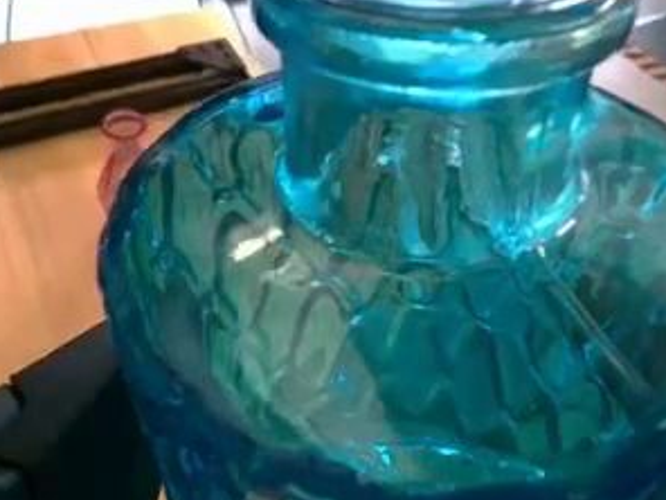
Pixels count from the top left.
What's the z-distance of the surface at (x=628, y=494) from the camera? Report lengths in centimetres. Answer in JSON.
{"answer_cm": 6.6}
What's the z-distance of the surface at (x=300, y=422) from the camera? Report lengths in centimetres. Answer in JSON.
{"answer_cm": 6.4}
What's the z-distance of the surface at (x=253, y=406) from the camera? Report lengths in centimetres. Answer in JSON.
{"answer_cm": 6.5}
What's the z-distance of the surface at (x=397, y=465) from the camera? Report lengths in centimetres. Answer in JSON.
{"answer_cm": 6.2}
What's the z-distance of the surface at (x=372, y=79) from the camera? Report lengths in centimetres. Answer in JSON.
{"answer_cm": 5.9}
